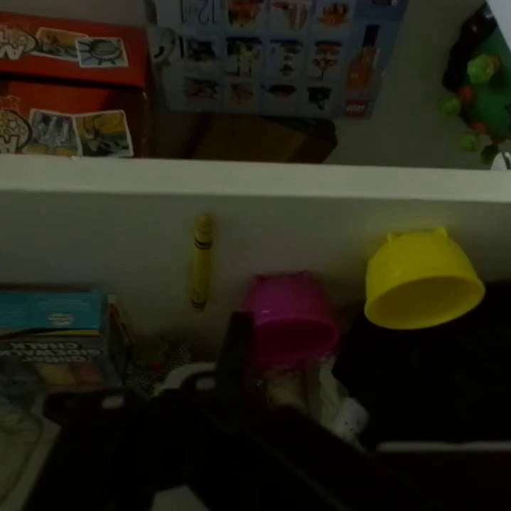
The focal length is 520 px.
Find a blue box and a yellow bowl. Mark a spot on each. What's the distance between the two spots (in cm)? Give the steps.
Blue box: pixel (269, 57), depth ≈ 45.7 cm
Yellow bowl: pixel (424, 284), depth ≈ 26.9 cm
Difference in the image plane ≈ 21.1 cm
Depth difference = 45.7 - 26.9 = 18.8 cm
Distance = √(difference in the image plane² + depth difference²) = √(21.1² + 18.8²) = 28.3 cm
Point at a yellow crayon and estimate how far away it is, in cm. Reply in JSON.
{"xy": [206, 222], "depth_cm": 24.8}
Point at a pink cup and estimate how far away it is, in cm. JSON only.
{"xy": [287, 304], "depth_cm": 28.4}
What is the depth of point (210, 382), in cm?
11.4
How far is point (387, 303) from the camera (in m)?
0.277
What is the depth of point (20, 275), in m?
0.275
